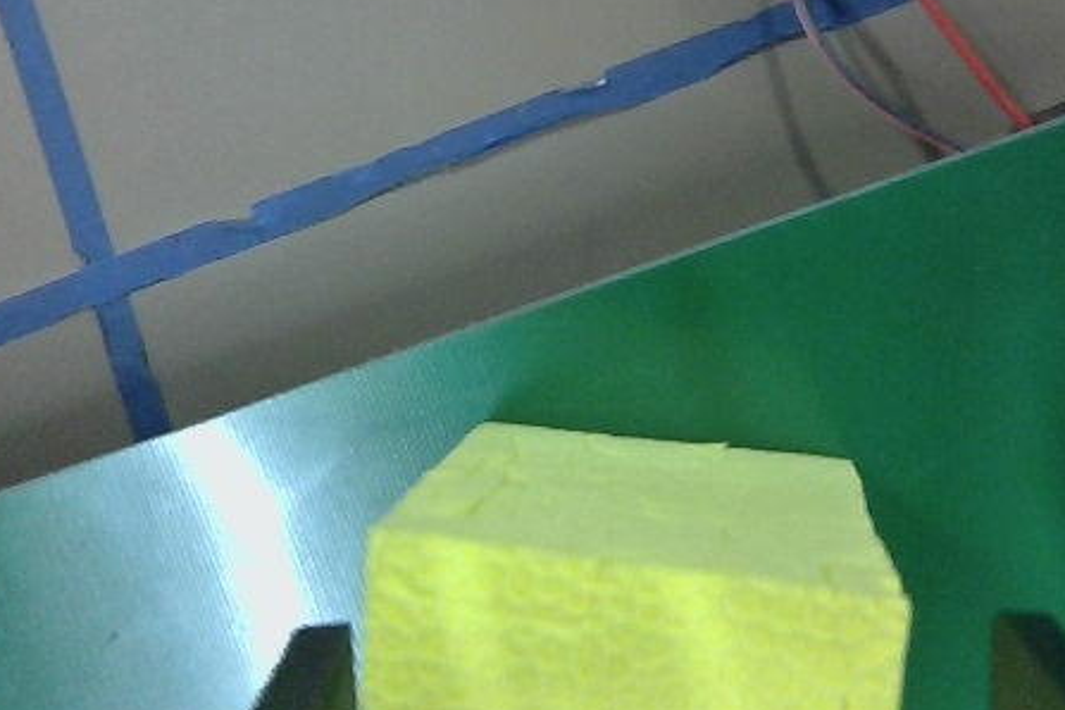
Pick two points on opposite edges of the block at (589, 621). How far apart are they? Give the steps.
Real span ≈ 6.6 cm
Endpoints: (368, 621), (908, 621)
Span in pixels = 908 − 368 = 540 px
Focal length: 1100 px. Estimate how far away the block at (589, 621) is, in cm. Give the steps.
Depth = focal length × real span ÷ span in pixels = 1100 × 6.6 ÷ 540 = 13.4 cm
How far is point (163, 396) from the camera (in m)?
0.27
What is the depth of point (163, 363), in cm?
26.6
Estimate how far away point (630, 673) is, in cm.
13.5
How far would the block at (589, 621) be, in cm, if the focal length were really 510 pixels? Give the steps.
Depth = focal length × real span ÷ span in pixels = 510 × 6.6 ÷ 540 = 6.2 cm
